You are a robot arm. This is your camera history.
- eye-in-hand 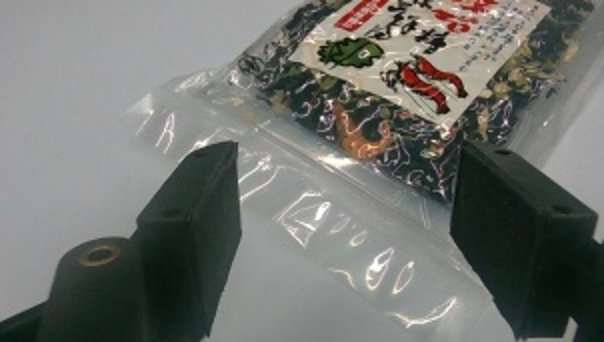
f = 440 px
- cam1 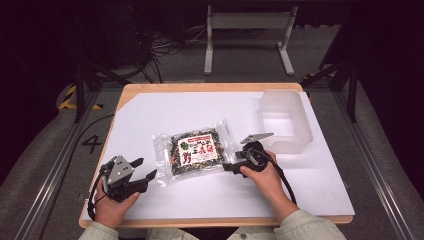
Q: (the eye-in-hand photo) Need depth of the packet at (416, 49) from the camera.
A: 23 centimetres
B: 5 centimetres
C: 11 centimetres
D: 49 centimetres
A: A
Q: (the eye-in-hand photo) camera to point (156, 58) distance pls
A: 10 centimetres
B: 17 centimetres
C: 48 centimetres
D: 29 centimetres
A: D
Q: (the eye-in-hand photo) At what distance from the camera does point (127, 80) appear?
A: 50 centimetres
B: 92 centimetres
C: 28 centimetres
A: C
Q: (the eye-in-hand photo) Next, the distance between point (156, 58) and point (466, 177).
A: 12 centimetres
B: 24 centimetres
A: B
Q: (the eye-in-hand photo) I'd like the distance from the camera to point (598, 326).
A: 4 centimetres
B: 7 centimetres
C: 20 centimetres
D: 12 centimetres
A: B
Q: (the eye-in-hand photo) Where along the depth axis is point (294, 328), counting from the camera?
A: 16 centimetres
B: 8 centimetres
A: A
